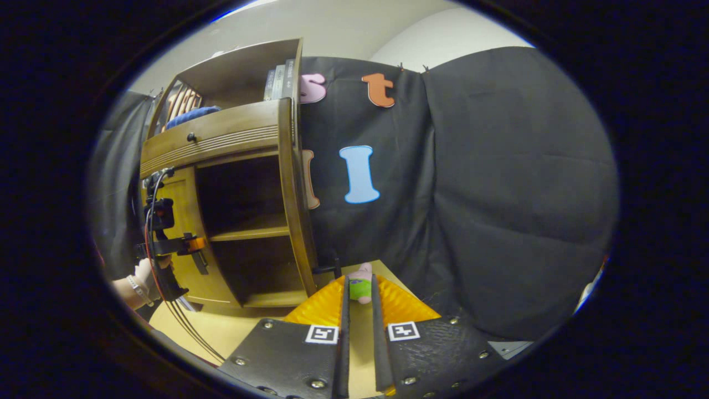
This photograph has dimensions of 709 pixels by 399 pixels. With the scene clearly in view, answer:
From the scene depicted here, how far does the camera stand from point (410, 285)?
1.11 meters

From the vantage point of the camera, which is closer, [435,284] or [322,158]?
[322,158]

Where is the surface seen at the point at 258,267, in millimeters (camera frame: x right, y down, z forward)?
(-451, 337, 693)

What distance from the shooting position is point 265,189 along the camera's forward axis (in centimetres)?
65.8

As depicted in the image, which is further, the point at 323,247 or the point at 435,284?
the point at 435,284

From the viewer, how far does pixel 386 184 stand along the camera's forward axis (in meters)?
0.92

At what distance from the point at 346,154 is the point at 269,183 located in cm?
40.1

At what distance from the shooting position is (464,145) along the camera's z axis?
0.76m

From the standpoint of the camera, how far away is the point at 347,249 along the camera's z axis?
0.92m

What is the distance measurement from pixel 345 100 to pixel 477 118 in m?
0.69

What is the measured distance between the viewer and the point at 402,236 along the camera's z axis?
1.02m

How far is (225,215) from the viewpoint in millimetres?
600

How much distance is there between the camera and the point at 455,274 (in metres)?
0.91

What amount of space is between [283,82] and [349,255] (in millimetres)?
962

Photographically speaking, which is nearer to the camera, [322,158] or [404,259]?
[322,158]

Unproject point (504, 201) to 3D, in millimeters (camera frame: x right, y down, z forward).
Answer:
(656, -12, 577)

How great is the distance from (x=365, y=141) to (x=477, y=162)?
1.924 feet
